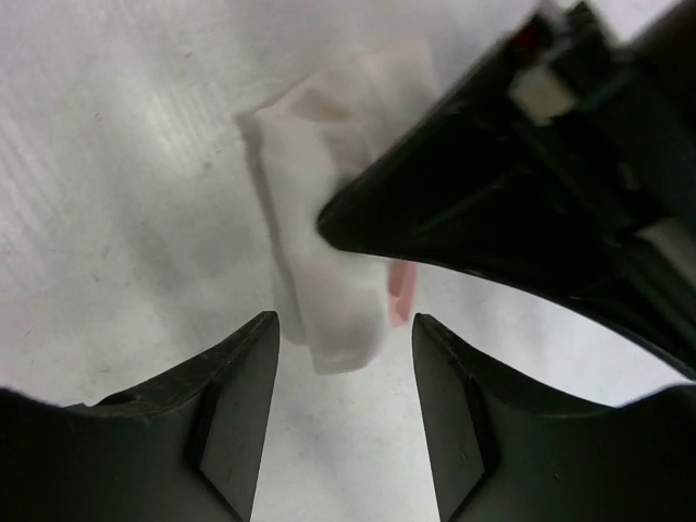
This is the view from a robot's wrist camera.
Pixel (402, 327) lies at roughly 8.6 in from the camera.
Pixel (336, 33) lies at roughly 6.5 in from the camera.
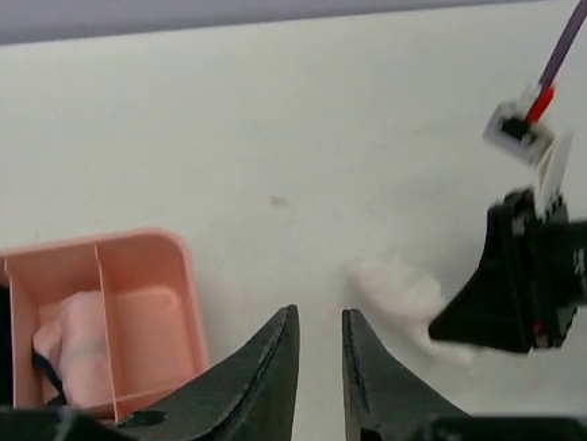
Pixel (217, 54) lies at roughly 24.8 in from the camera.
Pixel (10, 349) lies at roughly 14.8 in from the camera.
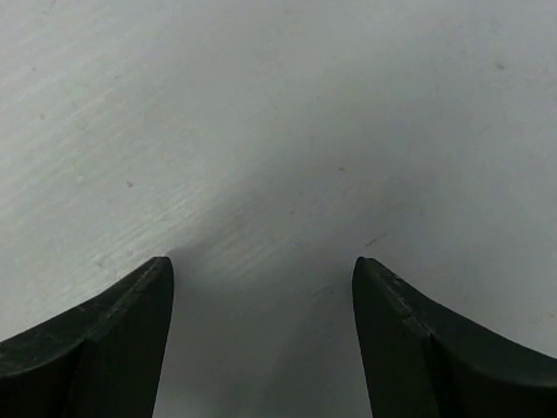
Pixel (220, 192) lies at roughly 5.9 in from the camera.
Pixel (408, 115) lies at roughly 5.9 in from the camera.
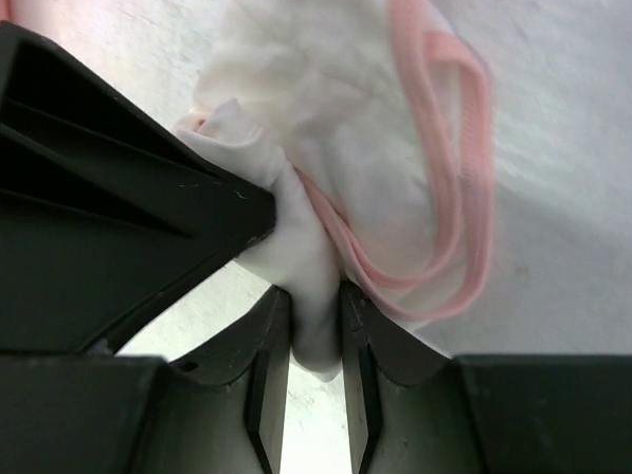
Pixel (453, 132) lies at roughly 4.3 in from the camera.
Pixel (348, 362) lies at roughly 4.0 in from the camera.
